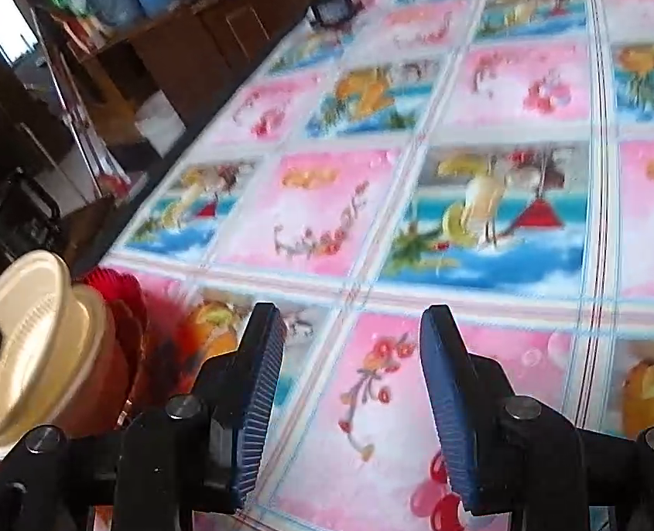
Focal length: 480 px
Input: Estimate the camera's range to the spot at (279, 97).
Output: Roughly 20.6 inches
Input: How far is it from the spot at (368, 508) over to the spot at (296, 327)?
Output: Roughly 4.9 inches
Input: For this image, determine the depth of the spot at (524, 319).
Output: Roughly 9.2 inches
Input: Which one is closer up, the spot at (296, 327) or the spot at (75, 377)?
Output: The spot at (75, 377)
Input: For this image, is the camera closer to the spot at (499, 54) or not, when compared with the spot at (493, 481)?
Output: No
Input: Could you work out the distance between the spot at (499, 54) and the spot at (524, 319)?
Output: Roughly 11.3 inches
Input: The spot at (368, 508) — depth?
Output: Roughly 7.9 inches
